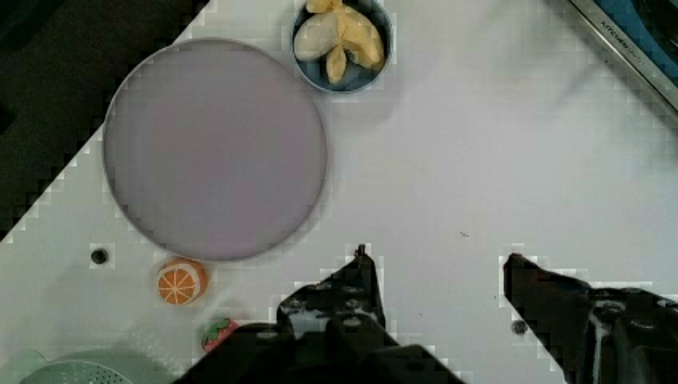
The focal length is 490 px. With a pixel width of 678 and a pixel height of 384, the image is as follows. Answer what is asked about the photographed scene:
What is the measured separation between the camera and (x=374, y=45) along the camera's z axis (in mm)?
504

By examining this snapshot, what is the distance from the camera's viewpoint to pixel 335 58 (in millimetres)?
512

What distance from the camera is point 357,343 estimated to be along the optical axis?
99 mm

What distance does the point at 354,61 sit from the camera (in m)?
0.53

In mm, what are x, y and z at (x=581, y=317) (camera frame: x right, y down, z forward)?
(62, 35, 130)

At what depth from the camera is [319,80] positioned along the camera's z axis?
20.56 inches

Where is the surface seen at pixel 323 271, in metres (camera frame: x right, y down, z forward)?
(-0.026, 0.092, 0.536)

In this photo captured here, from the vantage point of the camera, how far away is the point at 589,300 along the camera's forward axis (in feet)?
0.42

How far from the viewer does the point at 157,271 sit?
543 millimetres

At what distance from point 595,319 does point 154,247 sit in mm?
503

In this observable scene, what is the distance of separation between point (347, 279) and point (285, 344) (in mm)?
37

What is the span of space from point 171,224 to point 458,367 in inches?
13.59

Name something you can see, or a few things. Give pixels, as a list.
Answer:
- small red strawberry [218, 332]
- round pale lilac plate [215, 148]

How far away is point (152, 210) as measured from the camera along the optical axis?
0.53 m
